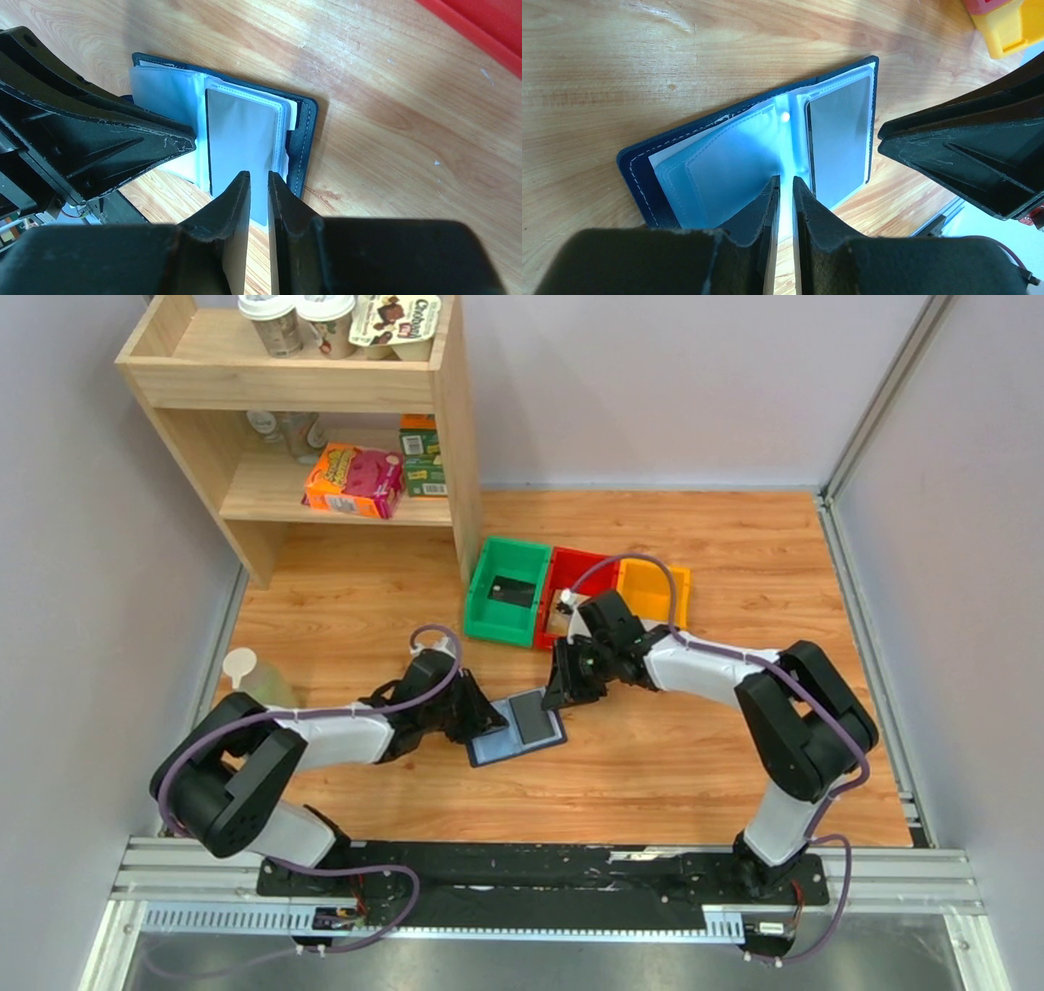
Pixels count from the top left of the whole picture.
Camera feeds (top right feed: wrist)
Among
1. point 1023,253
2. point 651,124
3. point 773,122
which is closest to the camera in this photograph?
point 651,124

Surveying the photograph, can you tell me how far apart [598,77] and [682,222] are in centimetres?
6.4

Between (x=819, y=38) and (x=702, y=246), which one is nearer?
(x=702, y=246)

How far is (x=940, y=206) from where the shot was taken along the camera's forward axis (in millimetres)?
498

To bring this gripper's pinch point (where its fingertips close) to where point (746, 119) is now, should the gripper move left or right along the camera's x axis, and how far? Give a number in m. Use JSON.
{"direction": "left", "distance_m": 0.018}

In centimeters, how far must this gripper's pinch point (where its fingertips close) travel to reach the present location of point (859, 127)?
6.9

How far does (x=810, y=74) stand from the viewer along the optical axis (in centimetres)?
14.7

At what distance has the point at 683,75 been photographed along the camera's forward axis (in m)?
0.102

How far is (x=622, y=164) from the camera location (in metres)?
0.095

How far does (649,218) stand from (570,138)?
0.040 metres

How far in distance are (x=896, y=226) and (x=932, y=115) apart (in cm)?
23.8

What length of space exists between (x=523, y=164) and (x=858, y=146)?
17.0 cm

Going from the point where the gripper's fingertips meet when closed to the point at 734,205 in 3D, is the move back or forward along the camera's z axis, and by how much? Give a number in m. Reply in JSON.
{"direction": "back", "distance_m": 0.019}

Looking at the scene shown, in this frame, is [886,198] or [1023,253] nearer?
[886,198]

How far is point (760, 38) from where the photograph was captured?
0.118m

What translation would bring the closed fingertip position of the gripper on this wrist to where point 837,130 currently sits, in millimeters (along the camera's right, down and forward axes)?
(32, -30, 16)

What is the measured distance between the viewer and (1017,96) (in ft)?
0.465

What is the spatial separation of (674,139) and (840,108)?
0.098m

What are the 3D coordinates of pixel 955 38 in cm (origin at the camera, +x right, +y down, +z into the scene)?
(16.7, -11.1, 26.1)

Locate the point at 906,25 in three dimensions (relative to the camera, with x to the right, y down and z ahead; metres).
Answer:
(0.087, -0.091, 0.193)

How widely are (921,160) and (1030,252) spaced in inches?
25.66

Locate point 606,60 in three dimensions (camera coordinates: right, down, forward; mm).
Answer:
(-58, -29, 84)

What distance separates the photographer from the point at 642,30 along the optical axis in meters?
0.088

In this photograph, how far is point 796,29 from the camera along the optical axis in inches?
5.09

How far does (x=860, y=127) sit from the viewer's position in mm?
183

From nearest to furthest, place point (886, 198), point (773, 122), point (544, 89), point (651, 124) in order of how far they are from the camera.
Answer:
point (544, 89) → point (651, 124) → point (773, 122) → point (886, 198)

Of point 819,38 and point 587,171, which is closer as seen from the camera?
point 587,171
